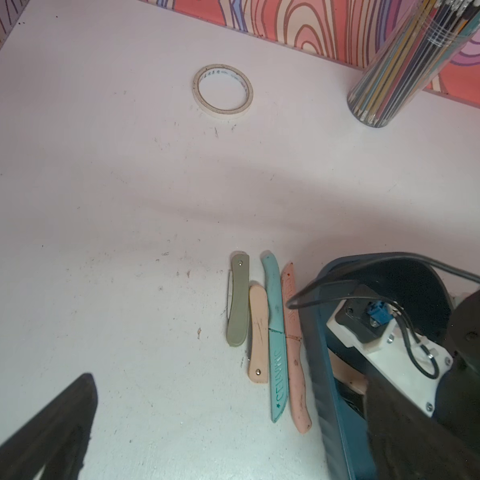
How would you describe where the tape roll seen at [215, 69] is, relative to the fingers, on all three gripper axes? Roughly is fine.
The end effector reaches the tape roll seen at [215, 69] with its fingertips after moving 1 centimetre to the left, 12 centimetres up and 41 centimetres forward.
